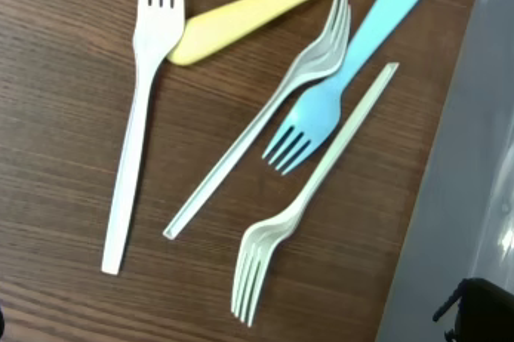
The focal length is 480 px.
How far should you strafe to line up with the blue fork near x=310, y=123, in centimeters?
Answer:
My estimate is 4.4 cm right.
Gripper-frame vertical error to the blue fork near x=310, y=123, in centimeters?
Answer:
You'd move 3.8 cm down.
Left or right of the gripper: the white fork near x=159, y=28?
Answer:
Looks like left.
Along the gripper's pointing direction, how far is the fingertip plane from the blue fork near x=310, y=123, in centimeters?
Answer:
It's 16.4 cm.
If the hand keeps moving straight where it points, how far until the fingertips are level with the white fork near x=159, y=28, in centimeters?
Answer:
About 17.7 cm.
